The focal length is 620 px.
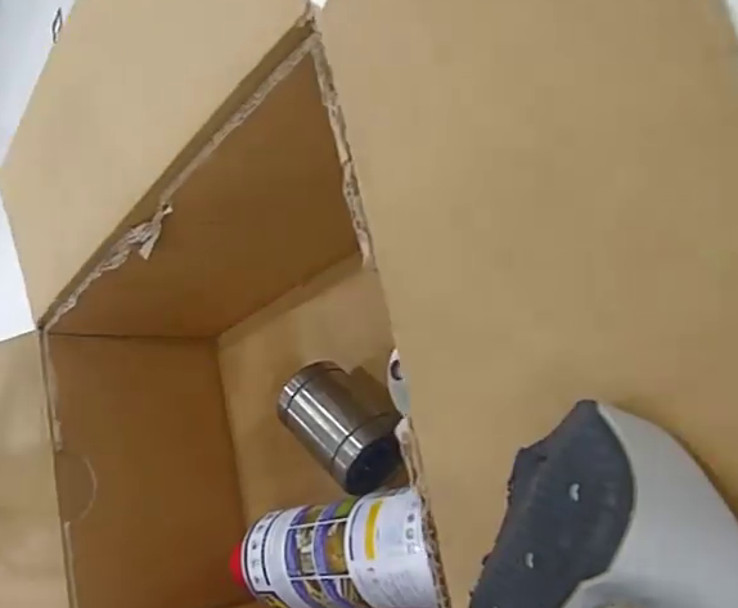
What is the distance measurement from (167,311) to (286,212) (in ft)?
0.481

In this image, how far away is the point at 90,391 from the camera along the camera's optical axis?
0.434m

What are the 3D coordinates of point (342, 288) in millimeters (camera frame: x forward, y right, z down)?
(433, -19, -9)

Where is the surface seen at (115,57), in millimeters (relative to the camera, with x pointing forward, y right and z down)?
(317, -131, -130)

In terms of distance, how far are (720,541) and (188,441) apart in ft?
1.466

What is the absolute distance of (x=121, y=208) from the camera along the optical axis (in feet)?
1.064

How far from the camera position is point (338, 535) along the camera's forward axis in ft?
1.077

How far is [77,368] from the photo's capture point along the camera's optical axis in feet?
1.419

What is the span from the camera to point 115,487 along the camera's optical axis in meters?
0.419

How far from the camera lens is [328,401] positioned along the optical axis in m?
0.383

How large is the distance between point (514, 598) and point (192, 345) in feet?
1.523

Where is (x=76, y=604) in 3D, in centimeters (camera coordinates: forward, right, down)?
(36.7, -19.7, 20.6)

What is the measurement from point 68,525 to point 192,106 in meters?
0.296

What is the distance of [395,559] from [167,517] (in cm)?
22.3

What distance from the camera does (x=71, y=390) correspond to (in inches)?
16.67

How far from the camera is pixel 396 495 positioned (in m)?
0.316

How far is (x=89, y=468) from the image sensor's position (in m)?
0.412
